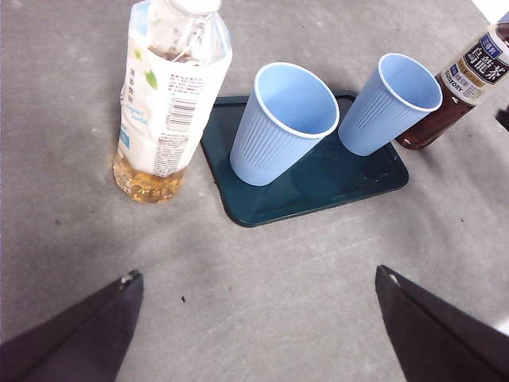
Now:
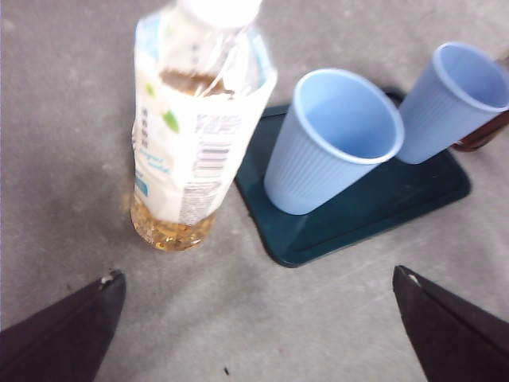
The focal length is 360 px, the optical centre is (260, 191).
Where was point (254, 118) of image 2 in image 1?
[215, 85]
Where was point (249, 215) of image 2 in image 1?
[214, 182]
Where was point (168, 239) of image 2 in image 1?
[143, 192]
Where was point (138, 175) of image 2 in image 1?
[123, 128]
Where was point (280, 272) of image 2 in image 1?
[236, 229]
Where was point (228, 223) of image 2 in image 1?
[196, 186]
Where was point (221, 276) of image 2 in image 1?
[186, 227]
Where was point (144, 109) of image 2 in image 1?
[132, 70]
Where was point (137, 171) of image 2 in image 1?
[123, 125]
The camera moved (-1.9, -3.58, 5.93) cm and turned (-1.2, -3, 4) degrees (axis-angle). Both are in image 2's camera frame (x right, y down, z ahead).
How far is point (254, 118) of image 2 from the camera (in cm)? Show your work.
Match in image 1: (215, 85)
Lens distortion: small
Without the rotation = (215, 85) rotated by (1.2, 3, -4) degrees = (226, 80)
Disparity in y = 80 - 118 = -38 px
Pixels from centre = 80 - 191 = -111 px
Depth = (focal length * move down - pixels from centre * move ahead) / disparity = (360 * (-3.58) - (-111) * 5.93) / (-38) = (-1288.8 - (-658.23)) / (-38) = -630.57 / (-38) = 16.6 cm
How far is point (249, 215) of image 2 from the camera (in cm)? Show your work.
Match in image 1: (214, 182)
Lens distortion: small
Without the rotation = (214, 182) rotated by (1.2, 3, -4) degrees = (232, 177)
Disparity in y = 177 - 215 = -38 px
Pixels from centre = 177 - 191 = -14 px
Depth = (focal length * move down - pixels from centre * move ahead) / disparity = (360 * (-3.58) - (-14) * 5.93) / (-38) = (-1288.8 - (-83.02)) / (-38) = -1205.78 / (-38) = 31.7 cm
